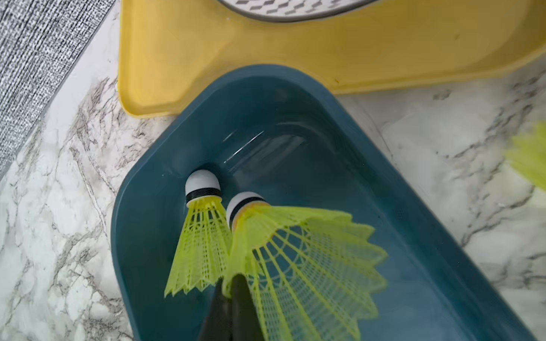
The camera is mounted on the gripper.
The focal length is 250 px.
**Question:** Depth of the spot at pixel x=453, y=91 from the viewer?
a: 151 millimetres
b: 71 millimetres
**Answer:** a

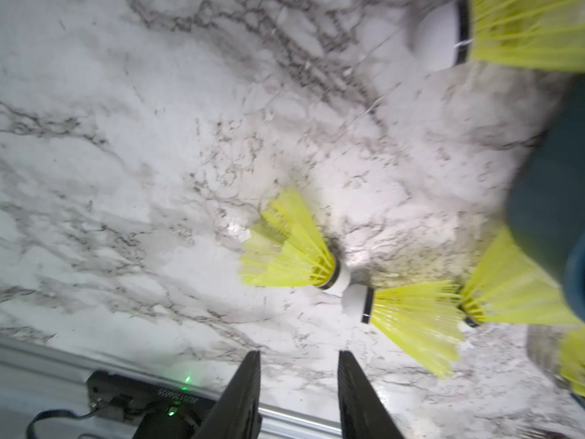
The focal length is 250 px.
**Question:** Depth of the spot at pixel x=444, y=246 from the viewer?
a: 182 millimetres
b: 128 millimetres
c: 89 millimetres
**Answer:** a

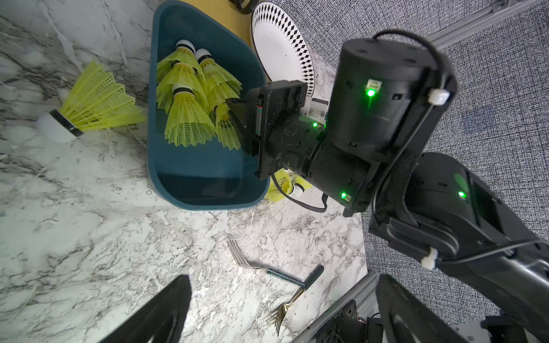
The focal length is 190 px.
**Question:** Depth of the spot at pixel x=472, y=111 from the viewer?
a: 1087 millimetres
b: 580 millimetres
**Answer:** b

